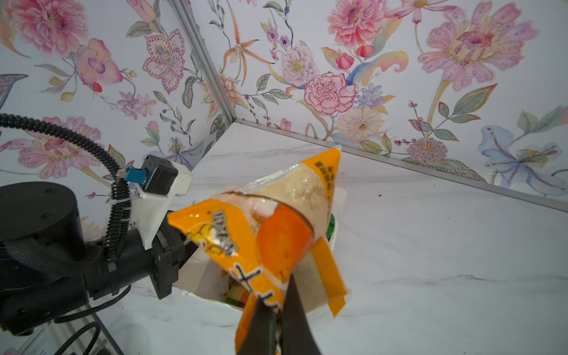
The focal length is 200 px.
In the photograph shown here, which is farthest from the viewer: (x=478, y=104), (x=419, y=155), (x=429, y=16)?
(x=419, y=155)

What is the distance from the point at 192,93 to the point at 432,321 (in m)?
0.876

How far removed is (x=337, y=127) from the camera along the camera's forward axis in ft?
2.158

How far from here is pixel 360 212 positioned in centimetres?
52.6

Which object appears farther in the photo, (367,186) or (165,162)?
(367,186)

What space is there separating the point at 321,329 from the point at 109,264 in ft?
1.283

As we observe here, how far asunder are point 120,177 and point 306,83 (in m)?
0.537

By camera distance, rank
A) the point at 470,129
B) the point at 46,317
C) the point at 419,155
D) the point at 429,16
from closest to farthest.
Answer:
1. the point at 46,317
2. the point at 429,16
3. the point at 470,129
4. the point at 419,155

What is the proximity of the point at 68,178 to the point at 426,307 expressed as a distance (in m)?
0.860

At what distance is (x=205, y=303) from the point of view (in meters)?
0.476

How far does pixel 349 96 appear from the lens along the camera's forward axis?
563mm

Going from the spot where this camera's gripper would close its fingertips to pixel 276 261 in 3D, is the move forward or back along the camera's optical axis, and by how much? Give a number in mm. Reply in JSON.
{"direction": "back", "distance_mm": 23}

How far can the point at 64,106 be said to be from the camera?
46.2 cm

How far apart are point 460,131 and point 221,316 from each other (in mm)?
701

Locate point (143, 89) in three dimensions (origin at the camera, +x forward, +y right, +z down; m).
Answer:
(0.591, -0.397, -0.219)

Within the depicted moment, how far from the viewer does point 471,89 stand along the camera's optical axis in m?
0.417

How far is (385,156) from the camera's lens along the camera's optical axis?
0.632 metres

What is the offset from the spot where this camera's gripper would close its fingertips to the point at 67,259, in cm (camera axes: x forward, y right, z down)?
(6.9, -17.1, 2.0)

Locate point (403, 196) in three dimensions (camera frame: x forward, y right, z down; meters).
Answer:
(0.527, 0.339, 0.071)

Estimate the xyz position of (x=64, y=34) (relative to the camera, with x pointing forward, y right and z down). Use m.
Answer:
(0.432, -0.462, -0.273)

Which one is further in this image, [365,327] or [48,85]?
[48,85]

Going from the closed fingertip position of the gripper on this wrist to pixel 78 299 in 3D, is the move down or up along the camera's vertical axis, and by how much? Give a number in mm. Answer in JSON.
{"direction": "down", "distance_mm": 68}

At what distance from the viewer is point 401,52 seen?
0.431 meters

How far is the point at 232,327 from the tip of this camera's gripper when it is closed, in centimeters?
45.1

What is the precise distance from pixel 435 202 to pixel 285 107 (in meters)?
0.513

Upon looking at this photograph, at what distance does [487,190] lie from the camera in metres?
0.500

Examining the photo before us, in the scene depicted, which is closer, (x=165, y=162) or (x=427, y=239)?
(x=165, y=162)
